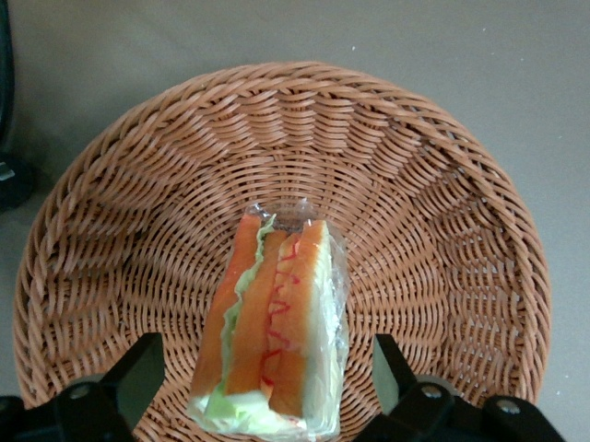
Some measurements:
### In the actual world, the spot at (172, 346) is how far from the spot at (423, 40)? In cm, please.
approx 26.1 centimetres

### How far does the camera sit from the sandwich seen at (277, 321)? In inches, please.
Estimated at 5.5 inches.

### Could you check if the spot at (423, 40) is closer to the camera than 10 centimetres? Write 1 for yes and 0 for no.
0

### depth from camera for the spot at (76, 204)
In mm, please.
Its depth is about 186 millimetres.

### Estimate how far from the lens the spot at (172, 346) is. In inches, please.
I'd estimate 9.2 inches.

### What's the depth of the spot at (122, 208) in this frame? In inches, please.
I'd estimate 8.1 inches.

